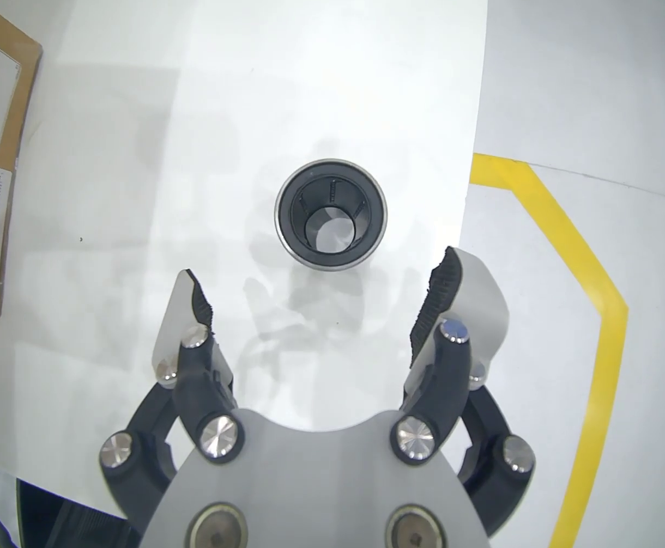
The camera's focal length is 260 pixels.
Estimate how far from the lens the spot at pixel (543, 388) is. Answer in a sentence.
=> From the viewpoint of this photo, the spot at pixel (543, 388) is 30.9 inches away.
I need to know which of the spot at pixel (584, 493) and the spot at pixel (250, 137) is farther from the camera. Answer in a sentence.
=> In terms of distance to the camera, between the spot at pixel (584, 493) and the spot at pixel (250, 137) the larger belongs to the spot at pixel (584, 493).
How far would I have to move to get from the spot at pixel (411, 276) to the spot at pixel (250, 137) in a straight line? Reply in plain English.
=> Straight-line distance, the spot at pixel (411, 276) to the spot at pixel (250, 137): 6.0 inches.
